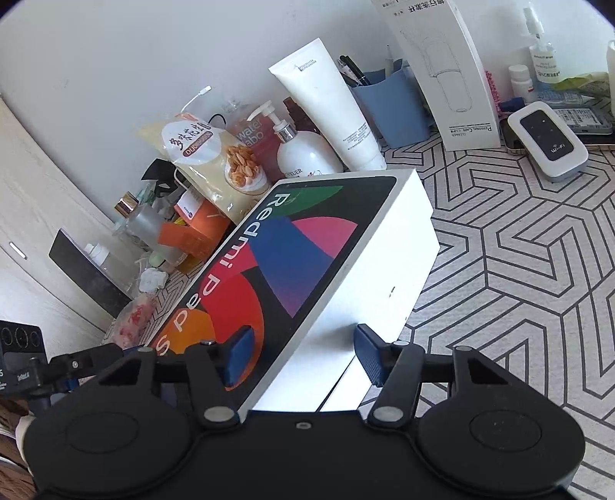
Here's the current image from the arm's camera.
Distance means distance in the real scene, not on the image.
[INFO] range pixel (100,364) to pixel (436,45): 38.6 cm
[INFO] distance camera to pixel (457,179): 25.6 cm
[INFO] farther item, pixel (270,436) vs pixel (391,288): Pixel (391,288)
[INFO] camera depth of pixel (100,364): 15.5 cm
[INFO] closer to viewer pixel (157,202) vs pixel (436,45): Pixel (436,45)
